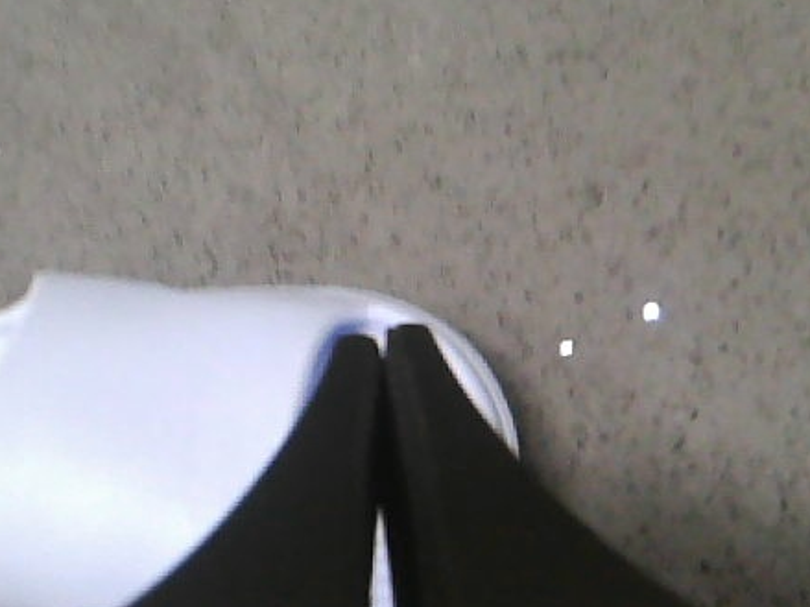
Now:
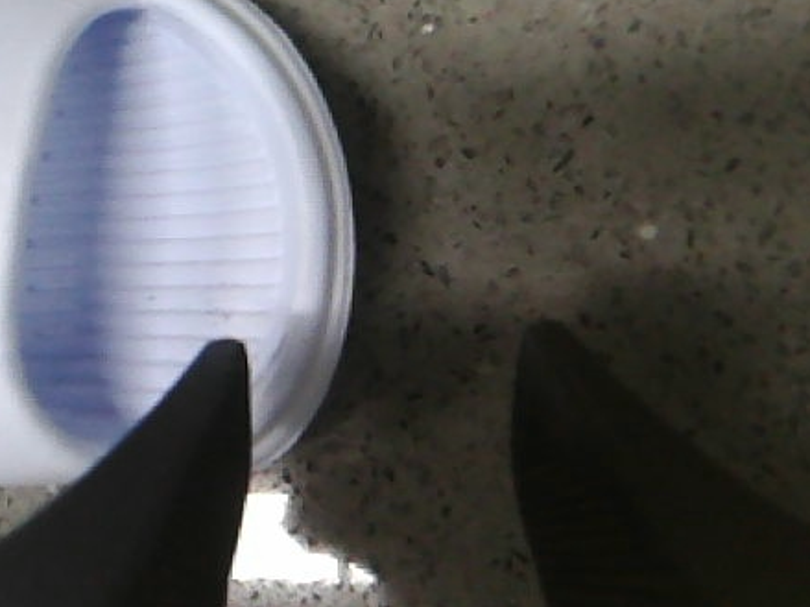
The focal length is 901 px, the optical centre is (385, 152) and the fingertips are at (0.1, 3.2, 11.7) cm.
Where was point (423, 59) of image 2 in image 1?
[564, 370]
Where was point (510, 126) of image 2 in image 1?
[634, 418]
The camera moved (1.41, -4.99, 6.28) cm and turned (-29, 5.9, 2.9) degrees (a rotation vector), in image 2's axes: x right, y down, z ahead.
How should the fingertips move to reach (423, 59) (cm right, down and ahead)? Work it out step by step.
Match in image 1: (564, 370)
Lens distortion: small
Corrected for the turn = (564, 370) rotated by (29, -5.9, -2.9) degrees = (468, -103)
Disparity in y = -103 − 59 = -162 px
Pixels from centre = -103 − 152 = -255 px
Depth = (focal length × move down − pixels from centre × move ahead) / disparity = (901 × (-4.99) − (-255) × 6.28) / (-162) = (-4495.99 − (-1601.4)) / (-162) = -2894.59 / (-162) = 17.9 cm
Right of the camera = (x − centre x) × depth / focal length = (423 − 385) × 17.9 / 901 = 0.8 cm
Down from the camera = (y − centre y) × depth / focal length = (59 − 152) × 17.9 / 901 = -1.8 cm
Offset = (right, down, depth) − fingertips = (0.8, -1.8, 17.9) − (0.1, 3.2, 11.7) = (0.7, -5.0, 6.2) cm
Would the fingertips close on that exact spot? no
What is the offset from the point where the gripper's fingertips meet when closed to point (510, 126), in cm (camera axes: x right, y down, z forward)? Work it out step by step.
Match in image 1: (634, 418)
Lens distortion: small
Corrected for the turn = (634, 418) rotated by (29, -5.9, -2.9) degrees = (533, -60)
Disparity in y = -60 − 126 = -186 px
Pixels from centre = -60 − 152 = -212 px
Depth = (focal length × move down − pixels from centre × move ahead) / disparity = (901 × (-4.99) − (-212) × 6.28) / (-186) = (-4495.99 − (-1331.36)) / (-186) = -3164.63 / (-186) = 17.0 cm
Right of the camera = (x − centre x) × depth / focal length = (510 − 385) × 17.0 / 901 = 2.4 cm
Down from the camera = (y − centre y) × depth / focal length = (126 − 152) × 17.0 / 901 = -0.5 cm
Offset = (right, down, depth) − fingertips = (2.4, -0.5, 17.0) − (0.1, 3.2, 11.7) = (2.3, -3.7, 5.3) cm
Would the fingertips close on that exact spot? no
